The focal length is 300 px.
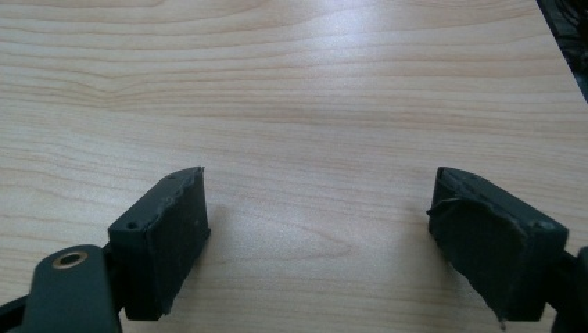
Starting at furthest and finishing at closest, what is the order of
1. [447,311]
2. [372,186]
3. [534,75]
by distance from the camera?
[534,75] → [372,186] → [447,311]

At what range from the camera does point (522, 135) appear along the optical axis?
12.2 centimetres

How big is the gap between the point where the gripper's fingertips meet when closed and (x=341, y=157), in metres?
0.015

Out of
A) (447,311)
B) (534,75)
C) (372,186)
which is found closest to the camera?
(447,311)

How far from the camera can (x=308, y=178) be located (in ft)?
0.369

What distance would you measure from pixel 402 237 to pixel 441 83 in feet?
0.250

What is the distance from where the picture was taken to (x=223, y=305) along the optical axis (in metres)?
0.091

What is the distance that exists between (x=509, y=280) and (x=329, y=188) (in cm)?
6.0

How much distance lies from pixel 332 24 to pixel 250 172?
9.4cm

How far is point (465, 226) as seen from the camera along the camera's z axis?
0.074 m

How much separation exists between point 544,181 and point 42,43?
0.758ft

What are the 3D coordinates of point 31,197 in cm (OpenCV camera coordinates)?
(-9.5, 1.2, 10.9)

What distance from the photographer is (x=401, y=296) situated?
0.092 meters

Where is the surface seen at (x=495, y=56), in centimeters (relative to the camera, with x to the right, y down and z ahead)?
(9.8, -5.3, 14.4)

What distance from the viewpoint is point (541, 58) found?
0.470ft

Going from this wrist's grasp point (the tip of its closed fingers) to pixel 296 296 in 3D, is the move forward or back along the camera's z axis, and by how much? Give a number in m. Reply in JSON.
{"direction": "back", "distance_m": 0.020}

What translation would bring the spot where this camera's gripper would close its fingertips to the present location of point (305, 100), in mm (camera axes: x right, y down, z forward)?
(-3, -35, 18)

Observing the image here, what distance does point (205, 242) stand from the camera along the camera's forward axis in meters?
0.100

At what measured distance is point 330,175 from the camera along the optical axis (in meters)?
0.113

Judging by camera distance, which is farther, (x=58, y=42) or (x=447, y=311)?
(x=58, y=42)

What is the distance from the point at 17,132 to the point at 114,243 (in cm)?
10.4

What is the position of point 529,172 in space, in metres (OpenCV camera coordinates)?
(0.089, 0.003, 0.113)

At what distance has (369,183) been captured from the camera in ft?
0.365

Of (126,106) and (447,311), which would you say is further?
(126,106)

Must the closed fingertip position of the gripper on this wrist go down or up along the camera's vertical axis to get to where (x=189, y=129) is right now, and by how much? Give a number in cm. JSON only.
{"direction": "up", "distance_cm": 2.1}

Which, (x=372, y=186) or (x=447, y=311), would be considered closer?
(x=447, y=311)

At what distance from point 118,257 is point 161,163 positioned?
2.35 inches
